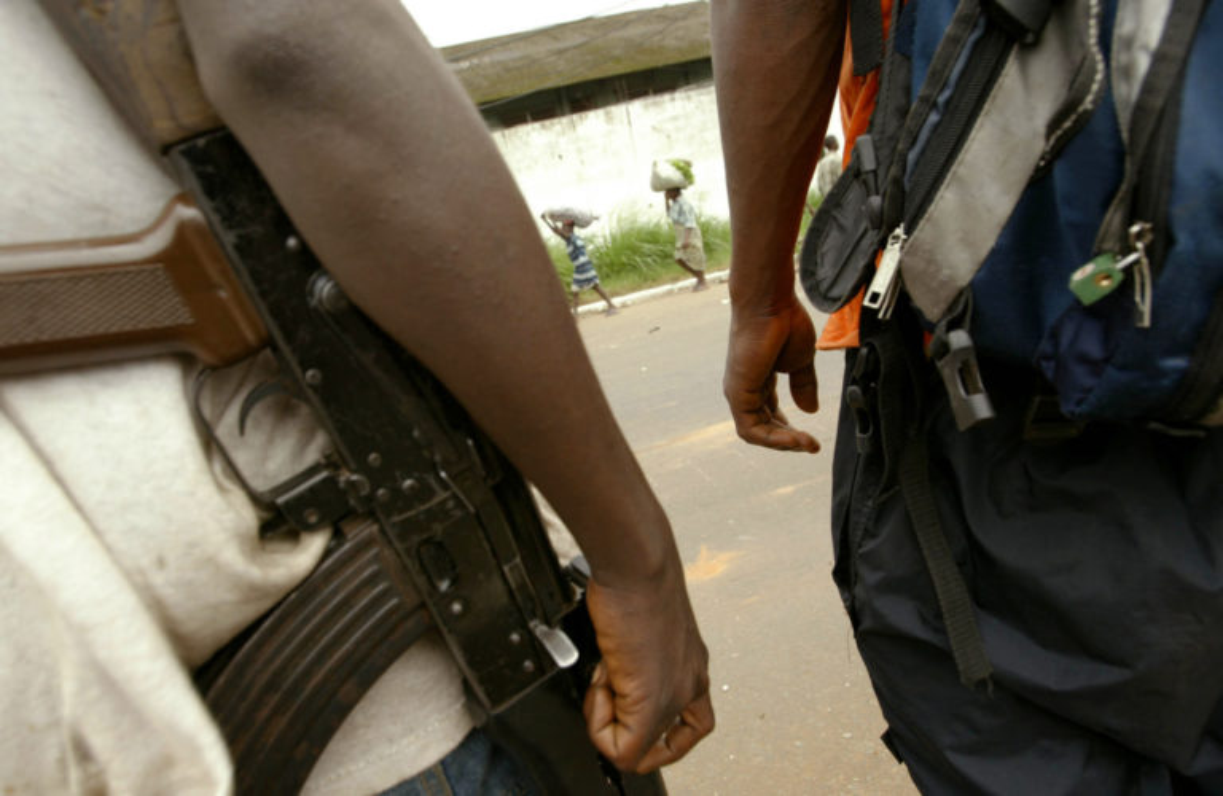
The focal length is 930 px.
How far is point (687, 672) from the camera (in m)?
0.55
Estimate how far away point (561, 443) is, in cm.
47.8
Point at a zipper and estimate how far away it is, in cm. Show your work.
Location: (954, 121)
Opposite edges: (903, 225), (1000, 29)
Span in the image = √((1000 - 903)² + (225 - 29)²) = 219 px
True span ≈ 12.3 cm
Distance = focal length · true span / span in the image = 930 · 12.3 / 219 = 52.2 cm
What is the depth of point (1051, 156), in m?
0.49
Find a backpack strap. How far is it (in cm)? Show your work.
Location: (913, 476)
Opposite edges: (868, 314), (973, 686)
Span in the image = √((973 - 868)² + (686 - 314)²) = 387 px
True span ≈ 26.0 cm
Distance = focal length · true span / span in the image = 930 · 26.0 / 387 = 62.5 cm
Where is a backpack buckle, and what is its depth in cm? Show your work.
Location: (961, 376)
Opposite edges: (940, 327), (975, 424)
Span in the image = √((975 - 940)² + (424 - 327)²) = 103 px
True span ≈ 6.0 cm
Distance = focal length · true span / span in the image = 930 · 6.0 / 103 = 54.2 cm
